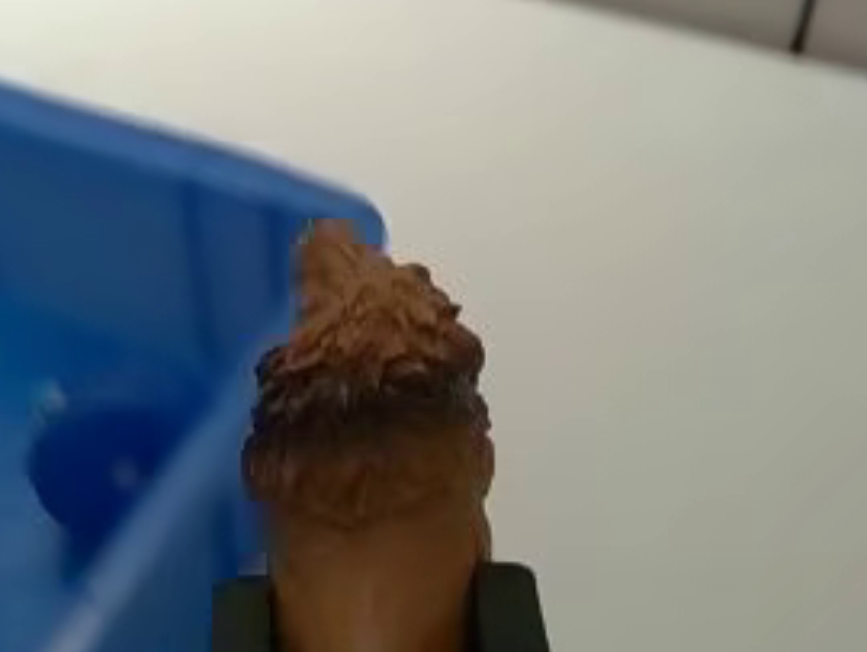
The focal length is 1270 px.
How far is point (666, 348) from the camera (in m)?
0.361
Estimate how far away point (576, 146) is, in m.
0.427
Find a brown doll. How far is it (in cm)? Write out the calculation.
Location: (364, 464)
Edges: (274, 550), (486, 550)
Size in the image = 486 - 274 = 212 px
Actual size ≈ 2.8 cm
Distance from the camera = focal length × actual size / size in the image = 1270 × 2.8 / 212 = 16.8 cm
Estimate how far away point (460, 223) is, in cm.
40.0
